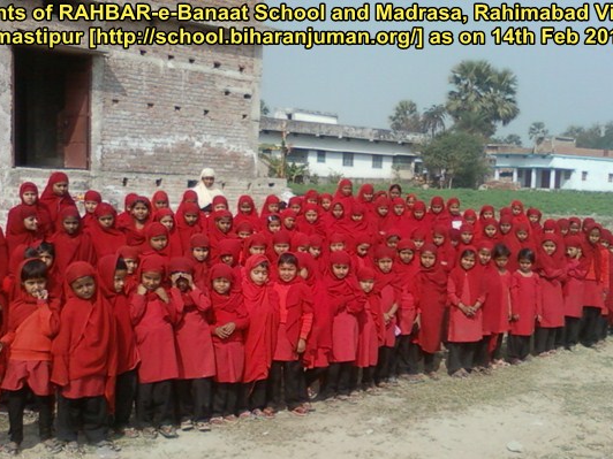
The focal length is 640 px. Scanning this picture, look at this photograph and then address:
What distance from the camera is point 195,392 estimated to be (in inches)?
174

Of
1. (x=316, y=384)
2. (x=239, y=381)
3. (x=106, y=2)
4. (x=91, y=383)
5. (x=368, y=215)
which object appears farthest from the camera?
(x=106, y=2)

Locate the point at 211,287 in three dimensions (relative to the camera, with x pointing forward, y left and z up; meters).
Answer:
(4.56, 0.67, -0.41)

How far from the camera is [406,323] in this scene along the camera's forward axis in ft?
18.6

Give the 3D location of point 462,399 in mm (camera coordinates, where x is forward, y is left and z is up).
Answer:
(5295, -1278, -1396)

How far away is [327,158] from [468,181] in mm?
8291

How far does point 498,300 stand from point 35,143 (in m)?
11.8

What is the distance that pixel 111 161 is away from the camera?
11.6 metres

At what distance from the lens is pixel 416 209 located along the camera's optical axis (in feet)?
26.3

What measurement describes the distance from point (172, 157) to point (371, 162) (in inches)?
928

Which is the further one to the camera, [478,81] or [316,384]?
[478,81]

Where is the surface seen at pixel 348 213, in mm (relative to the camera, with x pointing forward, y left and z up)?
(7654, -498, 191)

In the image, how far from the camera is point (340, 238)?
18.8ft

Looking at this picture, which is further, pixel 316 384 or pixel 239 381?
pixel 316 384

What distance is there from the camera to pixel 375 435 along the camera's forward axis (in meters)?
4.47

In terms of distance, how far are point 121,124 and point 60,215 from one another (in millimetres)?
6887

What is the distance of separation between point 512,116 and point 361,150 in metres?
13.8

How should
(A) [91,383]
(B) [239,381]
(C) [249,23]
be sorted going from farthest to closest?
1. (C) [249,23]
2. (B) [239,381]
3. (A) [91,383]

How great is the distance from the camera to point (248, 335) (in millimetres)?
4621

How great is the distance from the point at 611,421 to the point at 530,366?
1.39 meters

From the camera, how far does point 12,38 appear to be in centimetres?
1004

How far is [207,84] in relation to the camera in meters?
12.7
